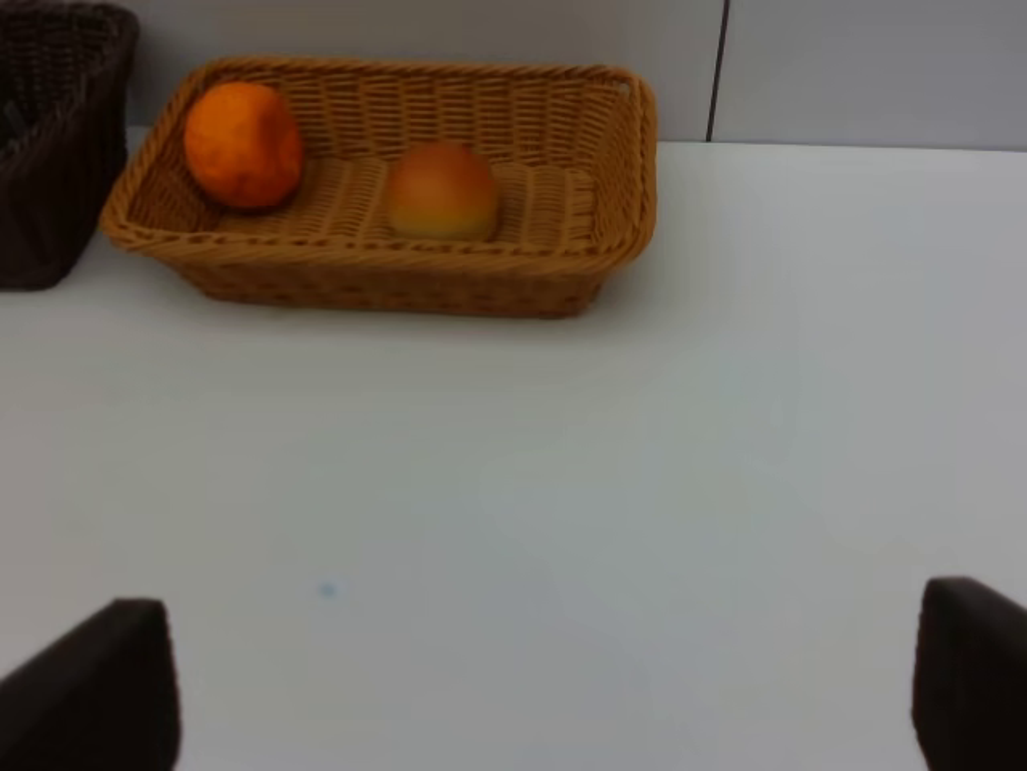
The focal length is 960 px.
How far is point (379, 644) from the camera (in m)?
0.410
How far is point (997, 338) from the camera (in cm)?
52.1
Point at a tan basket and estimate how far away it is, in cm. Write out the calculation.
Location: (403, 281)
Opposite edges: (119, 179), (654, 194)
Size in pixels = √((654 − 119)² + (194 − 179)²) = 535 px
True size ≈ 29.4 cm
Distance from the camera = focal length × true size ÷ size in pixels = 960 × 29.4 ÷ 535 = 52.8 cm
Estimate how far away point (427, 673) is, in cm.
40.0
